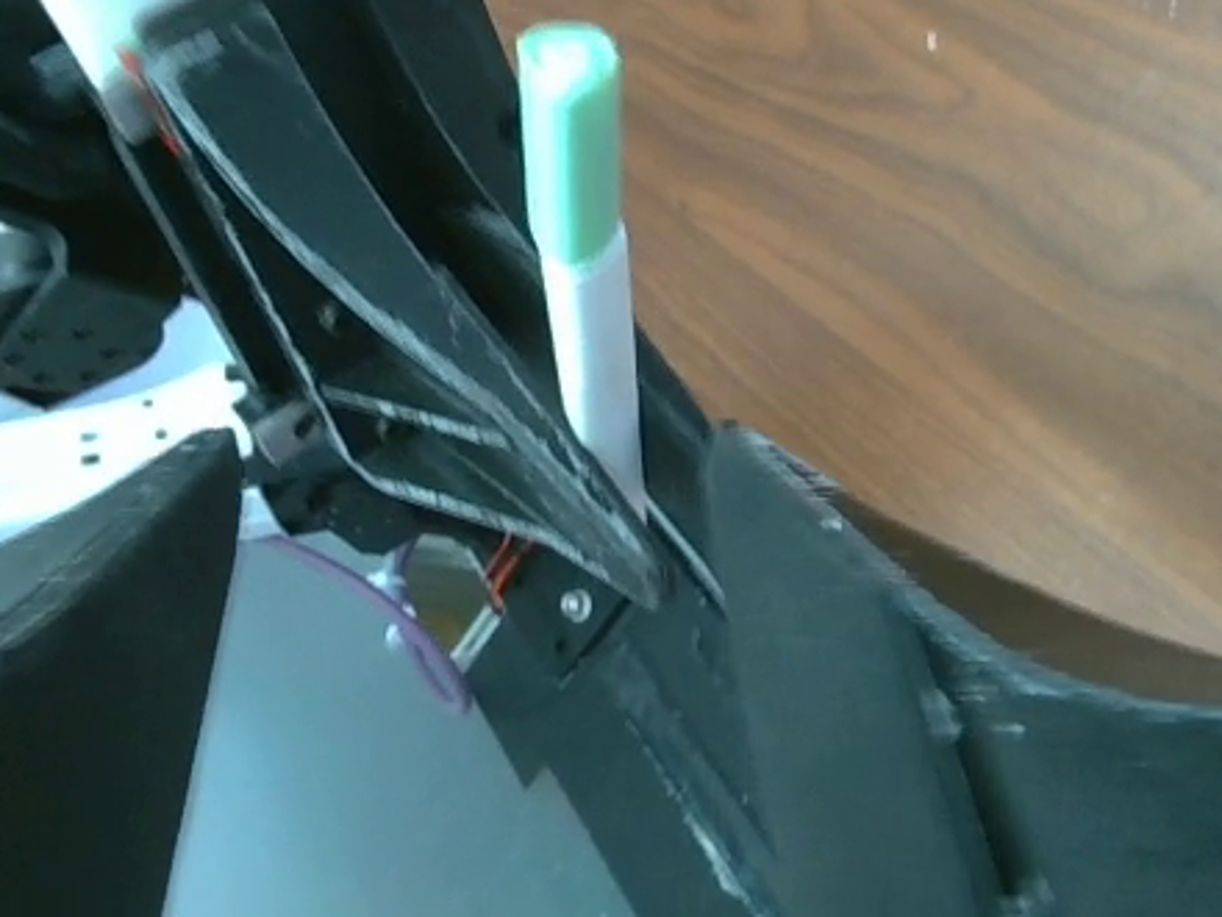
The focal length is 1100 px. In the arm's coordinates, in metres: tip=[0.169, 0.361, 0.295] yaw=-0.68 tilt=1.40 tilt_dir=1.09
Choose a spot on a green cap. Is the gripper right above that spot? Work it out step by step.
Green cap: pixel (573, 98)
Spot straight below the gripper: (1193, 643)
Gap right in the image ~ 0.037 m, after correcting for the viewing angle (in raw pixels, the point is left of the landing spot)
Gap up in the image ~ 0.031 m
Image right, in the arm's axes = (cos(yaw), sin(yaw)) = (cos(-0.68), sin(-0.68)) = (0.778, -0.629)
Image up, in the arm's axes = (-sin(yaw), cos(yaw)) = (0.629, 0.778)
Move = gap right * image right + gap up * image up = 0.037 * (0.778, -0.629) + 0.031 * (0.629, 0.778) = (0.048, 0.001) m
Target = tip + move = (0.169, 0.361) + (0.048, 0.001) = (0.217, 0.362) m
Distance to move = sqrt(0.048**2 + 0.001**2) = 0.048 m
Lined up (within 0.02 m)? 0.048 >= 0.02, so no
